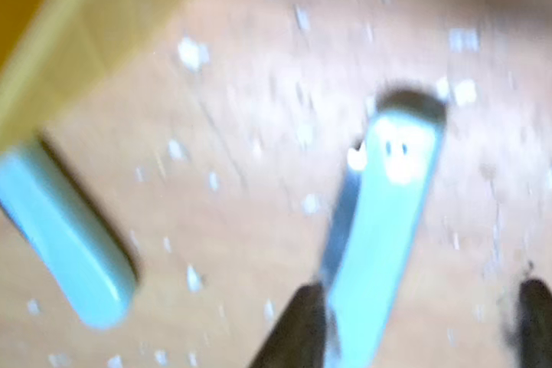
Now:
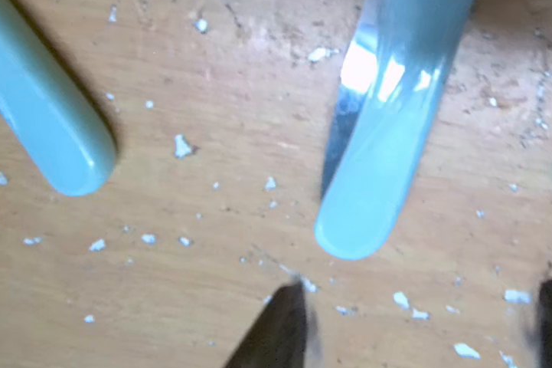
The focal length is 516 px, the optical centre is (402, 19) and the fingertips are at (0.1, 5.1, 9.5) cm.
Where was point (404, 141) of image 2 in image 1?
[384, 274]
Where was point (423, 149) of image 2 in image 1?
[400, 281]
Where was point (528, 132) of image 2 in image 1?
[487, 267]
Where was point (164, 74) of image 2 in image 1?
[180, 220]
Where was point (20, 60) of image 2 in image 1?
[60, 211]
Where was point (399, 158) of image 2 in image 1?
[380, 288]
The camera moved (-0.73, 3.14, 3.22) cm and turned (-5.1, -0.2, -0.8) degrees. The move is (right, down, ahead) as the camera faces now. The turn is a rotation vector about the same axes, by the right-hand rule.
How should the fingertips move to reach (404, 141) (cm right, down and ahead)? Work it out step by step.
Same point in image 1: (384, 274)
Lens distortion: small, but non-square pixels can throw off triangulation
Depth ~ 13.5 cm
Right of the camera ~ 0.0 cm
Down from the camera ~ 3.0 cm
From the fingertips = (right, down, depth) - fingertips = (0.0, 3.0, 13.5) - (0.1, 5.1, 9.5) = (-0.1, -2.1, 4.0) cm
Is that point where the fingertips would close? no
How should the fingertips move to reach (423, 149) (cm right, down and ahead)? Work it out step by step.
Same point in image 1: (400, 281)
Lens distortion: small, but non-square pixels can throw off triangulation
Depth ~ 14.7 cm
Right of the camera ~ 0.6 cm
Down from the camera ~ 3.5 cm
From the fingertips = (right, down, depth) - fingertips = (0.6, 3.5, 14.7) - (0.1, 5.1, 9.5) = (0.5, -1.6, 5.2) cm
Is that point where the fingertips would close? no
